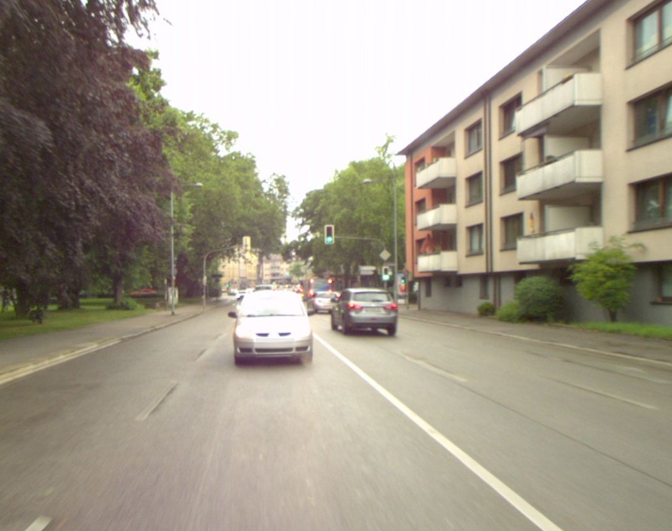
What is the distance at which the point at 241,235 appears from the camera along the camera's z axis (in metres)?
62.5

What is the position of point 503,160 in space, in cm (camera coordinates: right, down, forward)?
(786, -502, 3036)

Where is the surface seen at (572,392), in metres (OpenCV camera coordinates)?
(3.66, 2.03, 9.83)

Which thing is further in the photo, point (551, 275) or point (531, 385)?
point (551, 275)

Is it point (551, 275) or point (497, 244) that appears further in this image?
point (497, 244)

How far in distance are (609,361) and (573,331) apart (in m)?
7.83

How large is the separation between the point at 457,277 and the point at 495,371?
25.3 m

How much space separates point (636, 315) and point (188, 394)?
17.6 meters

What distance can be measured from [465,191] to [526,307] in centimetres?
1137

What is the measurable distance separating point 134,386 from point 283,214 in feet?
209

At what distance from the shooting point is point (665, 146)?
19741 mm

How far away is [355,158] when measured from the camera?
60875mm

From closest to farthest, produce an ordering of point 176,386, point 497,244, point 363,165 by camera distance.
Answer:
point 176,386
point 497,244
point 363,165

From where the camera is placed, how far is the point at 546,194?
83.5 feet

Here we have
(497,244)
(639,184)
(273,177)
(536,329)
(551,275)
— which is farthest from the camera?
(273,177)

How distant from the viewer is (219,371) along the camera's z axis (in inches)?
470

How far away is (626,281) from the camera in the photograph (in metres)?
20.4

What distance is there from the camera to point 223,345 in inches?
681

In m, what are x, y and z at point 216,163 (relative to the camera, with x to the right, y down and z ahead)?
(-14.02, -11.52, 65.88)

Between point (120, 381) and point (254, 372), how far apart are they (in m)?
2.67

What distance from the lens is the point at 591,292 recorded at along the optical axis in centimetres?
2101

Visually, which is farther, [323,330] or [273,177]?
[273,177]

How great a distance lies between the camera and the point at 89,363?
13.5m
